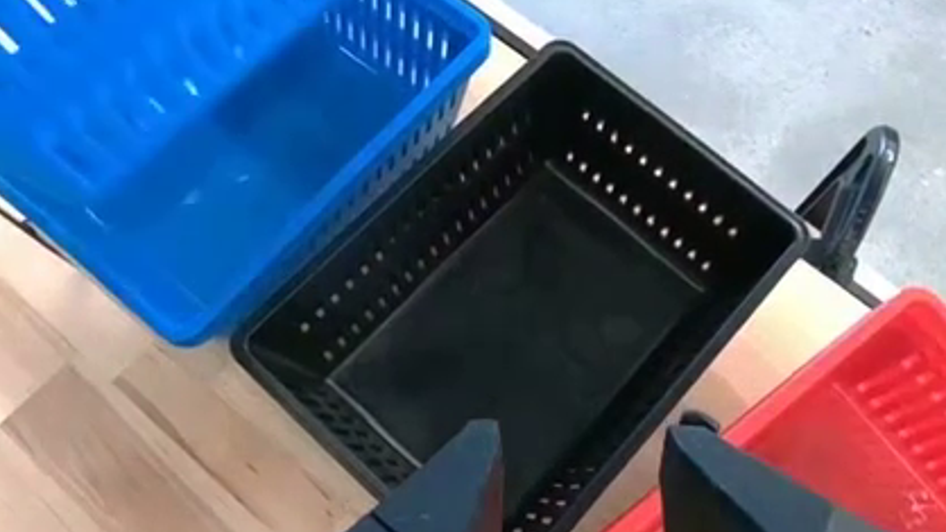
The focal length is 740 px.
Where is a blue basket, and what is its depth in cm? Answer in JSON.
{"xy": [279, 166], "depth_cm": 34.0}
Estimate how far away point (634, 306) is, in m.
0.317
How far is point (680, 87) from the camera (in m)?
1.452
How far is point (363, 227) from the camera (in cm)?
23.7
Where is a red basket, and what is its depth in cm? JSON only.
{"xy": [901, 424], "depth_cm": 28.4}
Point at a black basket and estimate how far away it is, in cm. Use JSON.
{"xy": [530, 299], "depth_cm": 31.8}
